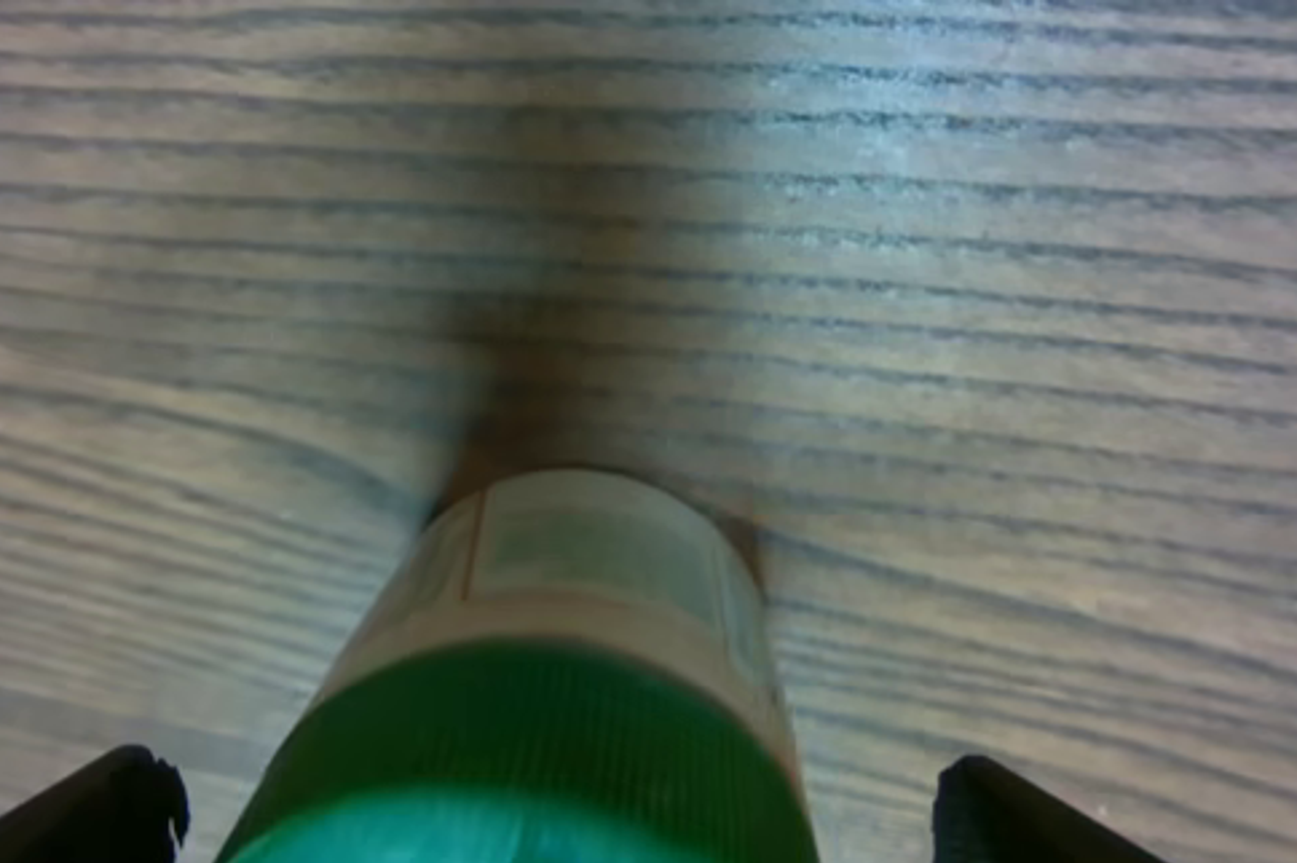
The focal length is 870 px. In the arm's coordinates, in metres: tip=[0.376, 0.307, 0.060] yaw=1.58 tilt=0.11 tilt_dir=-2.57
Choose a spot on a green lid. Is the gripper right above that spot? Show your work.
Green lid: pixel (518, 808)
Going straight down, the gripper lands at: (597, 558)
Error right in the image ≈ -0.003 m
Error up in the image ≈ 0.017 m (measured in the arm's xy plane; from this camera angle, the point appears below the landing spot)
Image right, in the arm's axes = (cos(yaw), sin(yaw)) = (cos(1.58), sin(1.58)) = (-0.009, 1.000)
Image up, in the arm's axes = (-sin(yaw), cos(yaw)) = (-1.000, -0.009)
Move = error right · image right + error up · image up = -0.003 · (-0.009, 1.000) + 0.017 · (-1.000, -0.009) = (-0.017, -0.003) m
New position = tip + move = (0.376, 0.307) + (-0.017, -0.003) = (0.359, 0.304) m
Distance to move = √((-0.017)² + (-0.003)²) = 0.017 m
Lined up (within 0.02 m)? 0.017 < 0.02, so yes
